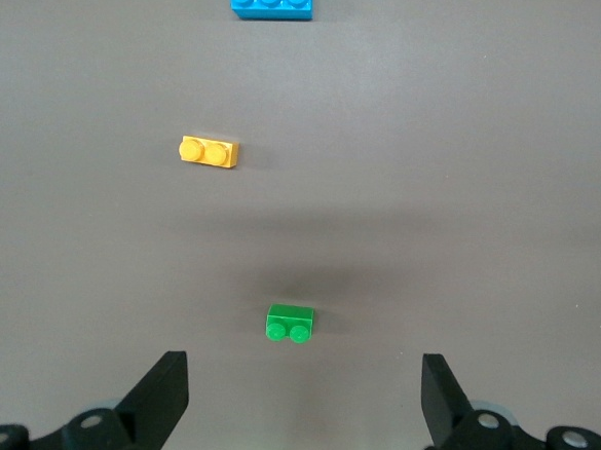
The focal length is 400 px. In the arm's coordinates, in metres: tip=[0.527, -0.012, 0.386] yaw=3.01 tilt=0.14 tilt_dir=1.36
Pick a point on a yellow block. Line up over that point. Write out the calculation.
Yellow block: pixel (197, 150)
Going straight down, the gripper lands at: (327, 190)
Error right in the picture ~ -0.159 m
Error up in the picture ~ 0.062 m
Picture right, in the arm's axes = (cos(yaw), sin(yaw)) = (cos(3.01), sin(3.01)) = (-0.991, 0.131)
Picture up, in the arm's axes = (-sin(yaw), cos(yaw)) = (-0.131, -0.991)
Move = error right * picture right + error up * picture up = -0.159 * (-0.991, 0.131) + 0.062 * (-0.131, -0.991) = (0.149, -0.082) m
Target = tip + move = (0.527, -0.012) + (0.149, -0.082) = (0.676, -0.094) m
Distance to move = sqrt(0.149**2 + (-0.082)**2) = 0.170 m
Already lined up (within 0.02 m)? 0.170 >= 0.02, so no
